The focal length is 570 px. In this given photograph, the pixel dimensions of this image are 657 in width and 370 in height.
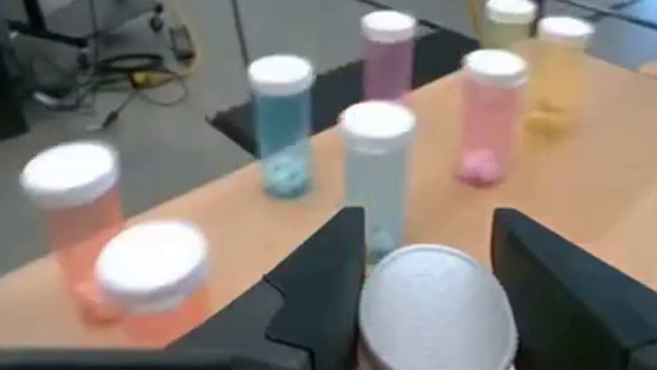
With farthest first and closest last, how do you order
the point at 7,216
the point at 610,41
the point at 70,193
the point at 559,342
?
the point at 610,41, the point at 7,216, the point at 70,193, the point at 559,342

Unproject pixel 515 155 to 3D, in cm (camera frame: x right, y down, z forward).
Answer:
(10.0, -1.6, 29.3)

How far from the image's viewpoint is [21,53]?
8.278ft

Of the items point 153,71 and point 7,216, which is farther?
point 153,71

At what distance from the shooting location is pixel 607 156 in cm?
29.0

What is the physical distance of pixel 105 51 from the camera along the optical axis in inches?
104.74

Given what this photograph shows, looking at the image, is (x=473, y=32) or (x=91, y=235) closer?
(x=91, y=235)

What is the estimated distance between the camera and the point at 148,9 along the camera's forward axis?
2789 millimetres

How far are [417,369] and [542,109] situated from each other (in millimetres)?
258

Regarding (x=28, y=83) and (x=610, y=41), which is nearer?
(x=28, y=83)

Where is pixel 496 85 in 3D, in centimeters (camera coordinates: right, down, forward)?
(7.3, -4.3, 23.7)

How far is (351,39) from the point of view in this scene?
9.290 ft

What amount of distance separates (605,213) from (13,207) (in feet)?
6.288

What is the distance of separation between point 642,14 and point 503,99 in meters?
3.366

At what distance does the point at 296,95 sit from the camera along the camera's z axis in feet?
0.785

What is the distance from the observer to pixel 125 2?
2836 mm

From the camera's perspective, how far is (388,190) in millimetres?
216

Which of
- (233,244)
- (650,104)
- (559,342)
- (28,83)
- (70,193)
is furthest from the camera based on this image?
(28,83)

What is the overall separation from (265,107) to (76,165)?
0.083 m

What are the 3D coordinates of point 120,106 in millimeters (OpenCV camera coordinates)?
(-824, -318, 2319)

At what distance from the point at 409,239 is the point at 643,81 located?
233 mm

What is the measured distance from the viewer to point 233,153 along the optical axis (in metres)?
2.036

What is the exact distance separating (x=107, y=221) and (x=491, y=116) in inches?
6.39
